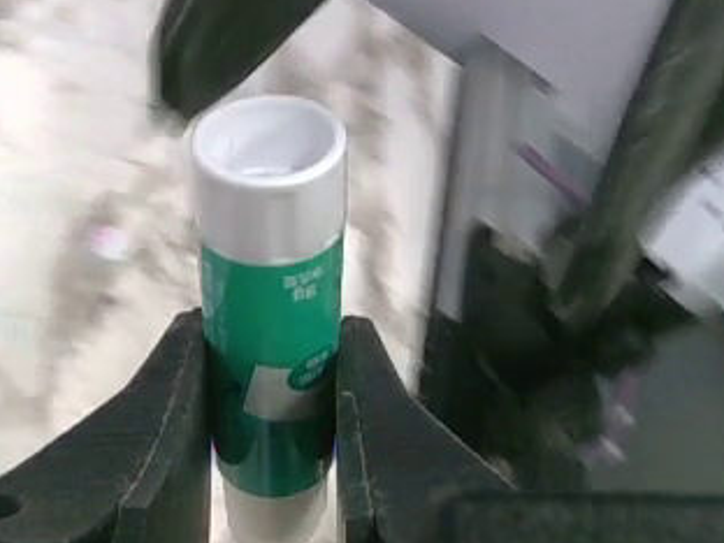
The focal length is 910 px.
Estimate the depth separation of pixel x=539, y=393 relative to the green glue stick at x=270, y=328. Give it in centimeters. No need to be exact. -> 46 centimetres.
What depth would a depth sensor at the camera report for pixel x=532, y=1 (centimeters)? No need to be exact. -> 75 centimetres.
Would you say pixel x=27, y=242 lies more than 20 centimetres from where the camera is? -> Yes.
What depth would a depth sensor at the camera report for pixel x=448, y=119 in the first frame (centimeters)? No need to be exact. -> 71 centimetres.
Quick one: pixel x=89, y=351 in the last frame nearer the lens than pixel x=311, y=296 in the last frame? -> No.
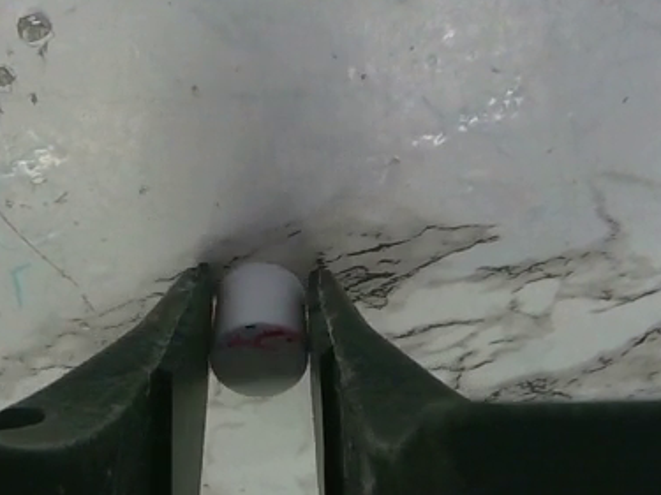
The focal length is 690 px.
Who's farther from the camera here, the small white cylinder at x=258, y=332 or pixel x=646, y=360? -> Pixel x=646, y=360.
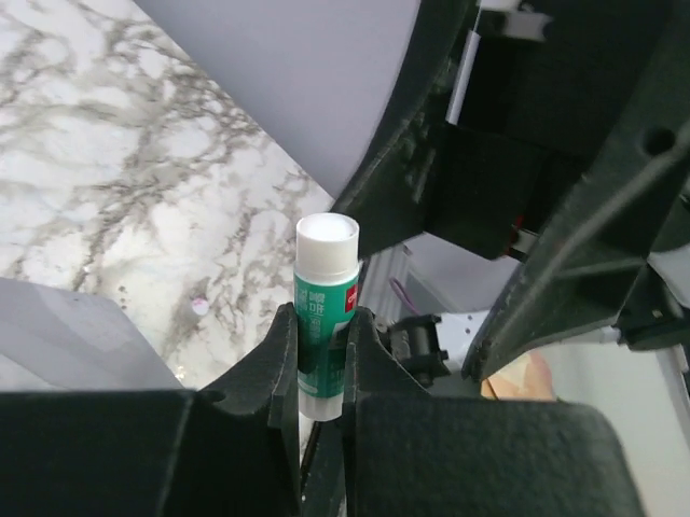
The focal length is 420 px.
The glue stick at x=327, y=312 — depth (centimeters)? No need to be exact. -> 12 centimetres.
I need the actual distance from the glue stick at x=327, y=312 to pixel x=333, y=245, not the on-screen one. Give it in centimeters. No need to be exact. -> 2 centimetres.
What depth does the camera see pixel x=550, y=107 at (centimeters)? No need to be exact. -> 15 centimetres.
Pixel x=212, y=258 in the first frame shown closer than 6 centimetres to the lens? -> No.
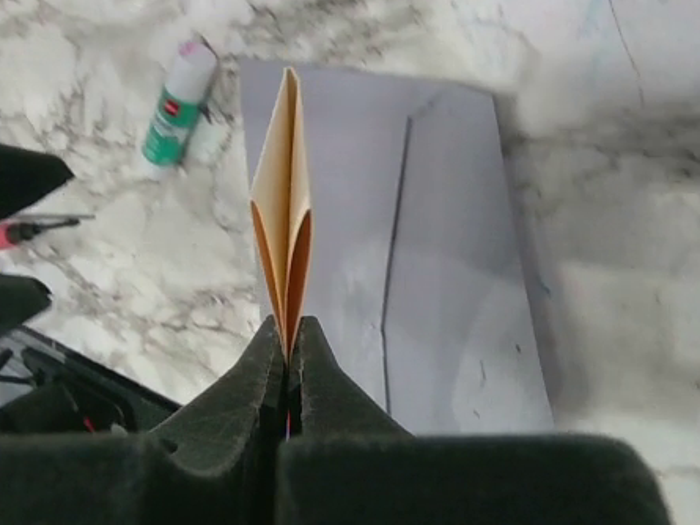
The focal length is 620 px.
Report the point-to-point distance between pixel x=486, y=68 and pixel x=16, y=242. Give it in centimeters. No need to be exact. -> 45 centimetres.
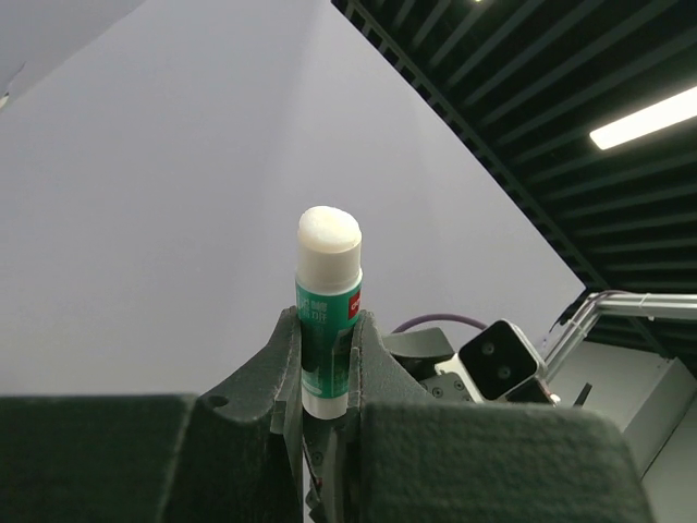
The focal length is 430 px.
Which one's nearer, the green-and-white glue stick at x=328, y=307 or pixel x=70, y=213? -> The green-and-white glue stick at x=328, y=307.
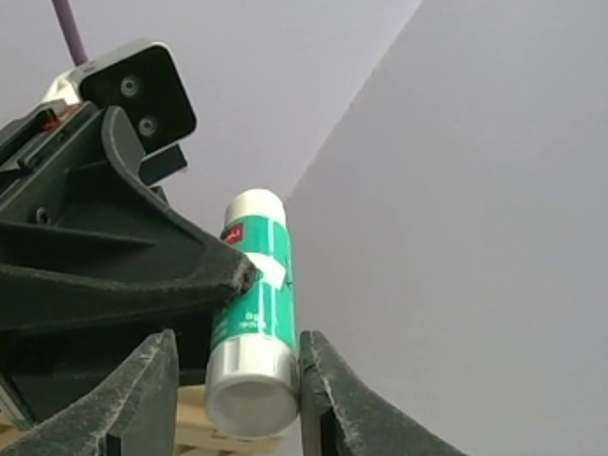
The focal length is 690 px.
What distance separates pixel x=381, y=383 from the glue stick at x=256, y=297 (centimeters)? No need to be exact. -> 67 centimetres.
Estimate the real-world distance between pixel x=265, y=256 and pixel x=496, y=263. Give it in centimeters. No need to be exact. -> 62 centimetres.
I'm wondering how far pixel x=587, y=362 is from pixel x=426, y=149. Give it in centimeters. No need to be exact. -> 31 centimetres.
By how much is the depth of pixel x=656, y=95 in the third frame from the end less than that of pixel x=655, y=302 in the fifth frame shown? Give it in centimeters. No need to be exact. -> 60 centimetres.
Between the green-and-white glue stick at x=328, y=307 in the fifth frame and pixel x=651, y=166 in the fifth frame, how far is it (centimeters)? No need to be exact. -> 243 centimetres.
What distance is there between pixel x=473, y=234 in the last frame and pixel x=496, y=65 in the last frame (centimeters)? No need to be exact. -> 20 centimetres.
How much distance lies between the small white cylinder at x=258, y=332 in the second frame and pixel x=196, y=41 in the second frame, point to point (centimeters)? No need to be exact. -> 6 centimetres.
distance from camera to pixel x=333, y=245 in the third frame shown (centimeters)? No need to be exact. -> 11 centimetres.
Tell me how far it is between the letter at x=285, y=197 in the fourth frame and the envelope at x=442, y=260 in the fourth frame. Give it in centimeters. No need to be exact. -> 12 centimetres.
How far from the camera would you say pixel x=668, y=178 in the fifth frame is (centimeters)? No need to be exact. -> 207 centimetres.
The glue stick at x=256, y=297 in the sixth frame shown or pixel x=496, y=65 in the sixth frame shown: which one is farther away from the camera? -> Pixel x=496, y=65 in the sixth frame shown.
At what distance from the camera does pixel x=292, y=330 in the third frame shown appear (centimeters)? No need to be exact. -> 12 centimetres.
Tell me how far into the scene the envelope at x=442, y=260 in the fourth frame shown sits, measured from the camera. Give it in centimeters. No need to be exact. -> 25 centimetres.
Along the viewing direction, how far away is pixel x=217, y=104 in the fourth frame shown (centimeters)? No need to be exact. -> 30 centimetres.
